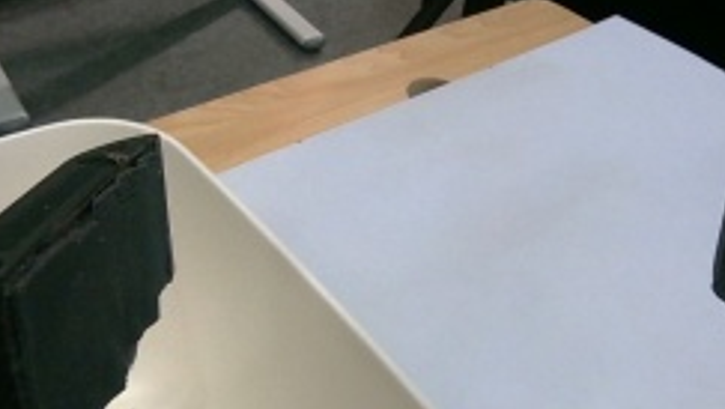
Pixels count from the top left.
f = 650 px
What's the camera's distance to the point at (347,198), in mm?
about 422 millimetres
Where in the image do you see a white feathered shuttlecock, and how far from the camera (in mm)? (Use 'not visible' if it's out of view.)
not visible
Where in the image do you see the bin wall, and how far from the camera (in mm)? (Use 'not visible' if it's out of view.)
(261,341), 225 millimetres
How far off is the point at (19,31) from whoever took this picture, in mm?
about 1637 millimetres
